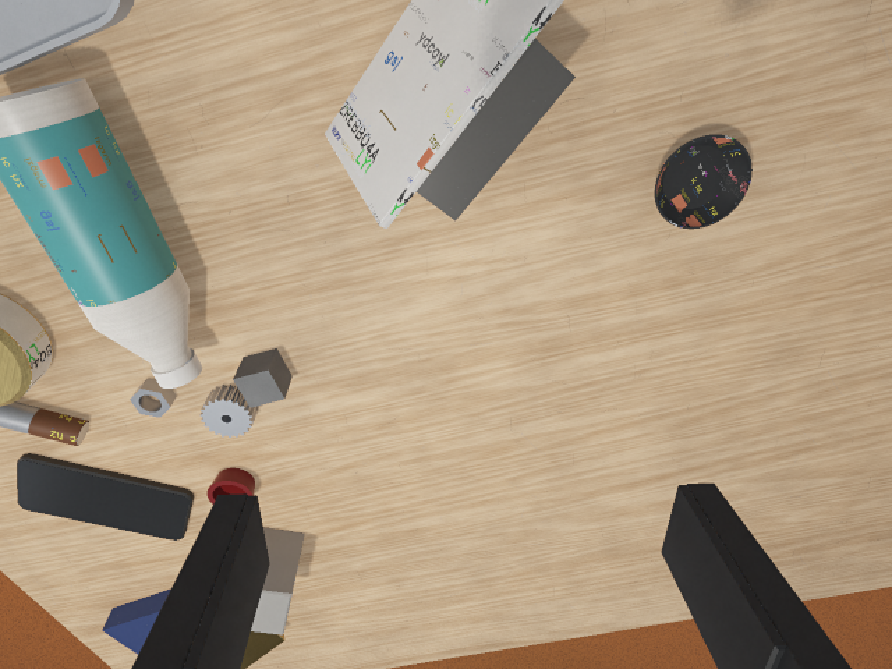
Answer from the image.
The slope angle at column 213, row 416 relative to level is 1 deg.
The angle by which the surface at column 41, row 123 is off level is 35 deg.
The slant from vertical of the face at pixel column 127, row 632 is 90 deg.
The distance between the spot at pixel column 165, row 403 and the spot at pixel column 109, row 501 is 14.0 centimeters.
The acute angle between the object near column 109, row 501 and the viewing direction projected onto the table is 66 deg.
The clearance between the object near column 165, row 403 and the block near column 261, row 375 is 6.6 centimeters.
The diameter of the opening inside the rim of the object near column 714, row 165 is 5.7 centimeters.
